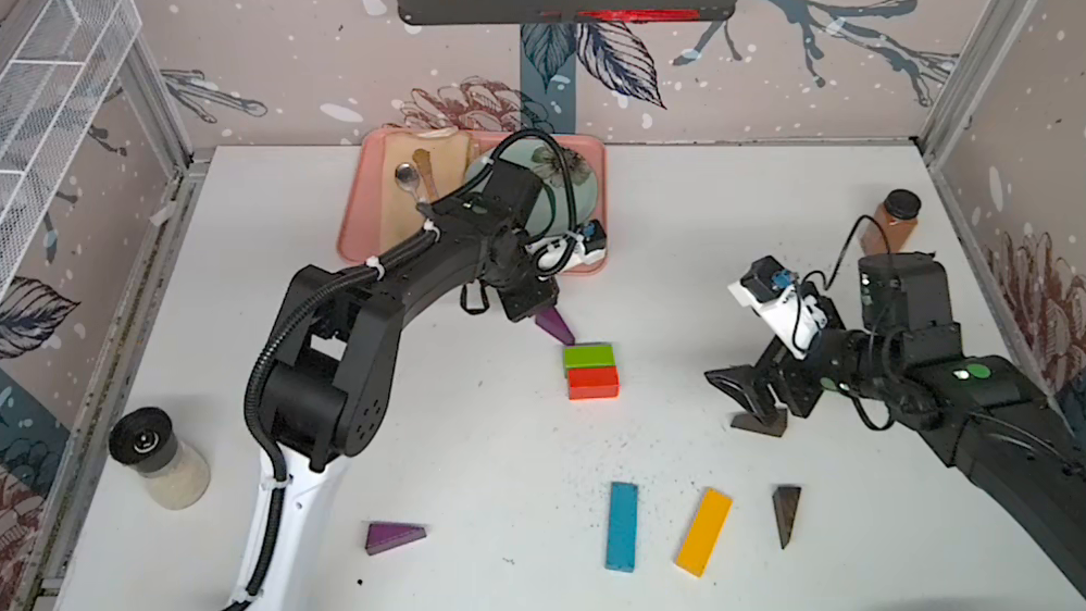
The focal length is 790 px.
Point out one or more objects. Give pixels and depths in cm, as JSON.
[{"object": "red rectangular block", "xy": [599, 383], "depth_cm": 94.9}, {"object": "green rectangular block", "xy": [574, 356], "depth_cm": 98.3}, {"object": "purple triangle block flat", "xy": [382, 537], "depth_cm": 83.6}, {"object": "teal long block", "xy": [623, 497], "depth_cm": 87.7}, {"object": "black lid shaker jar", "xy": [175, 473], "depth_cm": 84.1}, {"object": "dark brown triangle block", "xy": [786, 497], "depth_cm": 85.9}]
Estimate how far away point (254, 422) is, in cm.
55.0
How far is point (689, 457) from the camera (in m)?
0.92
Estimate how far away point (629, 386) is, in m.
0.97
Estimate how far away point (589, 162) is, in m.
1.20
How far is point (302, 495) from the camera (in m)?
0.61
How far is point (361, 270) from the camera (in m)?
0.63
